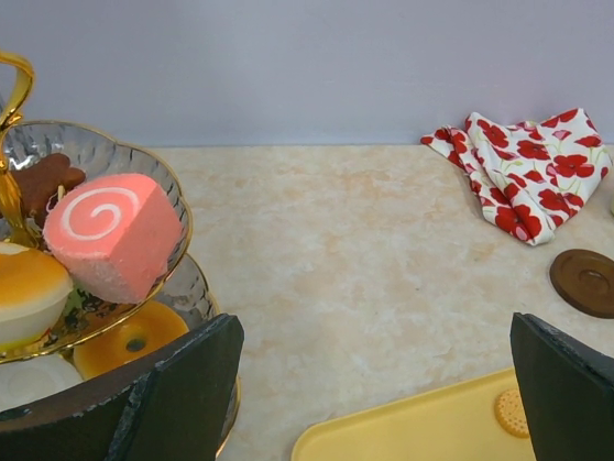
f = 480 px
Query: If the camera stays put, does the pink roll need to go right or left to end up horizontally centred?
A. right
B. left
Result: A
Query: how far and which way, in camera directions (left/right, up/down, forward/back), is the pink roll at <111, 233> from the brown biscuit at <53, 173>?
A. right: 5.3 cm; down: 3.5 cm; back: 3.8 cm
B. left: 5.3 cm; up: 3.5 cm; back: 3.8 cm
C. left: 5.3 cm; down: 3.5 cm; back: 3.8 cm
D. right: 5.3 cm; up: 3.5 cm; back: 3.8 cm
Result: A
